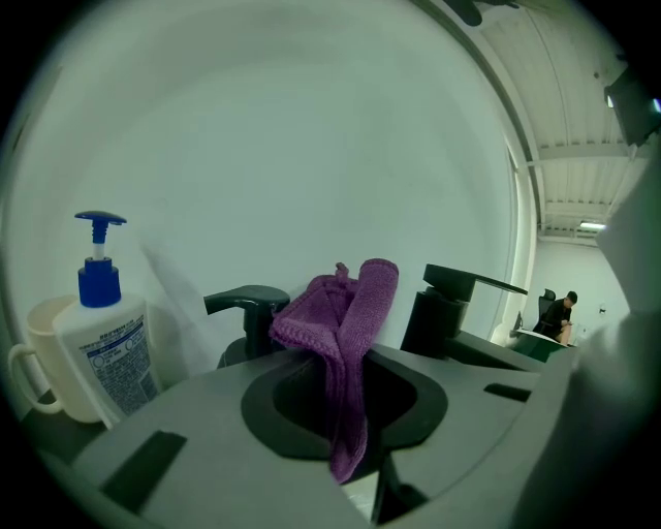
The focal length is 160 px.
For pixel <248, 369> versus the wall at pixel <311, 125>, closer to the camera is pixel <248, 369>.
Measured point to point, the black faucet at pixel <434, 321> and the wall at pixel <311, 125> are 21.6 cm apart.
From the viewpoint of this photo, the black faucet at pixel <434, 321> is 11.9 cm away.
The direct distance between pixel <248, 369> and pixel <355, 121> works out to 23.2 cm.
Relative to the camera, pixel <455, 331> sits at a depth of 11.2 cm.
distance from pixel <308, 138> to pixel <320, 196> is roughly 5.9 cm
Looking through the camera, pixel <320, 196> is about 13.6 cm away.
